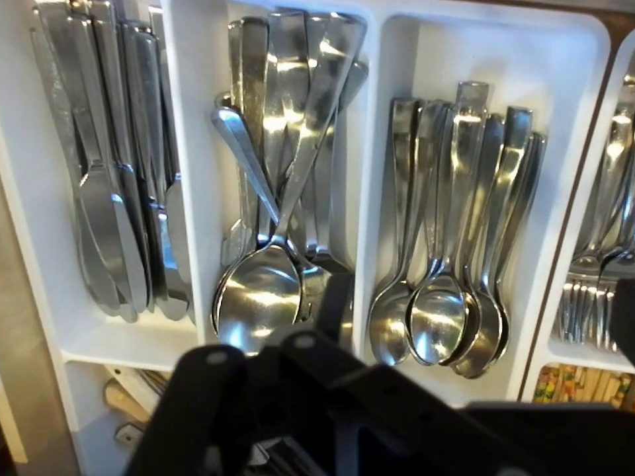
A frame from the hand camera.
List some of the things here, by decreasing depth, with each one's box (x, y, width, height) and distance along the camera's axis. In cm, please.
metal table knife: [125, 24, 65, 296], 39.2 cm
metal table knife: [31, 22, 89, 294], 38.9 cm
metal table knife: [40, 4, 92, 298], 35.8 cm
metal spoon: [216, 15, 149, 339], 35.0 cm
metal spoon: [408, 82, 81, 282], 34.7 cm
metal table knife: [149, 6, 42, 278], 34.4 cm
metal spoon: [302, 61, 66, 196], 33.5 cm
metal spoon: [487, 132, 60, 236], 32.4 cm
metal table knife: [87, 0, 66, 311], 31.9 cm
metal spoon: [451, 108, 81, 270], 31.4 cm
metal spoon: [368, 99, 79, 266], 31.3 cm
metal spoon: [211, 106, 69, 116], 30.9 cm
metal table knife: [70, 15, 79, 298], 30.2 cm

